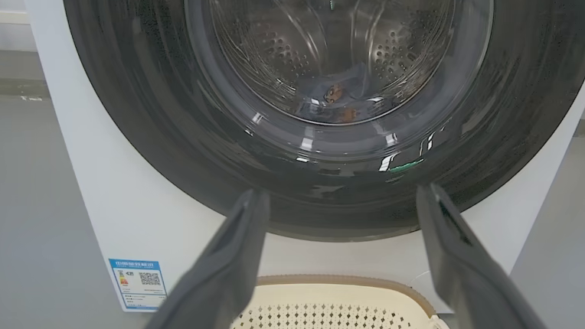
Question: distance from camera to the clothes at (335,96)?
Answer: 42.7 centimetres.

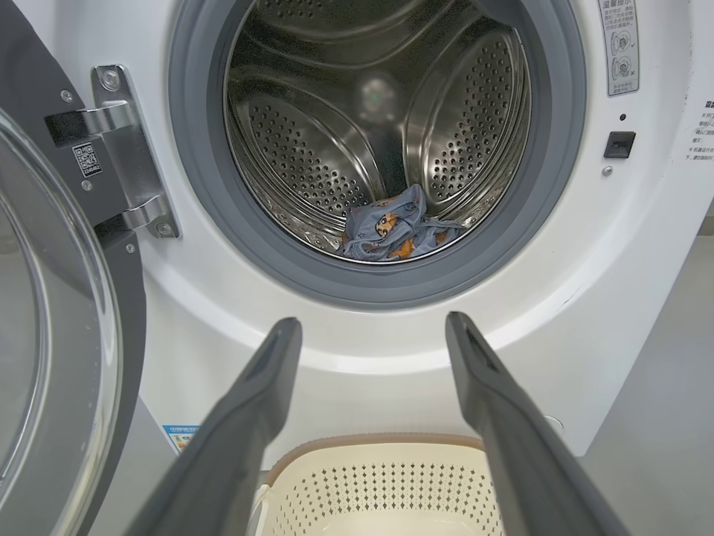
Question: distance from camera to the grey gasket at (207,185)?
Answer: 30.9 centimetres.

